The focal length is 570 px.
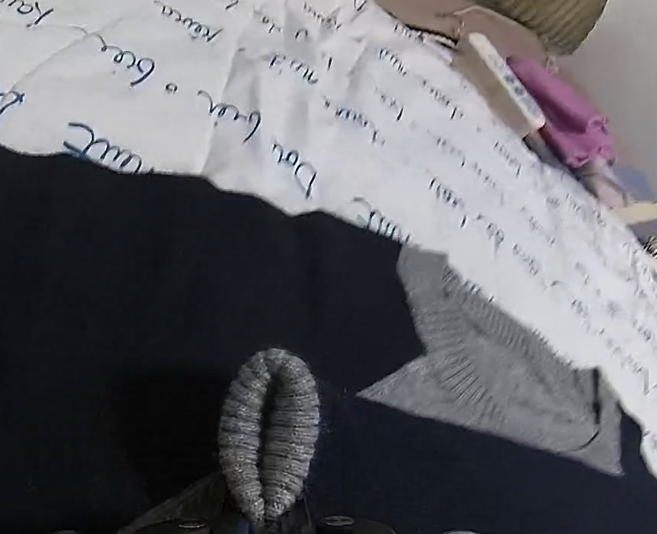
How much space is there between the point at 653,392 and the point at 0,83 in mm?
510

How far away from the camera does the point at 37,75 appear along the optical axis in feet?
0.645

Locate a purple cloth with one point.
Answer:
(569, 116)

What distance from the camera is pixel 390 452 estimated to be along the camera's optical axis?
195 mm

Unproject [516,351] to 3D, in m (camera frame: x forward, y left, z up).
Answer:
(0.299, -0.104, -0.043)

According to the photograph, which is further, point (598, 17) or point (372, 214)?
point (598, 17)

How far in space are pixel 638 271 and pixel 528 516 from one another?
44.4cm

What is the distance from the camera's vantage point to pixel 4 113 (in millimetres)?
177

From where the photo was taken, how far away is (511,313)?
1.057 ft

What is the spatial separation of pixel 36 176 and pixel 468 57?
0.709 m

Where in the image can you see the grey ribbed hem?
(266, 439)

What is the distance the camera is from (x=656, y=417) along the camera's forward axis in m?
0.415

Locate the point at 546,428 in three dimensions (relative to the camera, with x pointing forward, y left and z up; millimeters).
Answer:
(280, -118, -81)

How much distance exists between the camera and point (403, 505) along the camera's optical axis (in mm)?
182

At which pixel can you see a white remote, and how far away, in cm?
(503, 81), 74.0 cm

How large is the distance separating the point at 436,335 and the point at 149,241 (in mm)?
136

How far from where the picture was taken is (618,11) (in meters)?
1.712

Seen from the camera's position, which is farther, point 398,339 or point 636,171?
point 636,171

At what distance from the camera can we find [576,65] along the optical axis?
1.866m

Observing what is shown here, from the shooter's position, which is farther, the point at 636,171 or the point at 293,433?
the point at 636,171
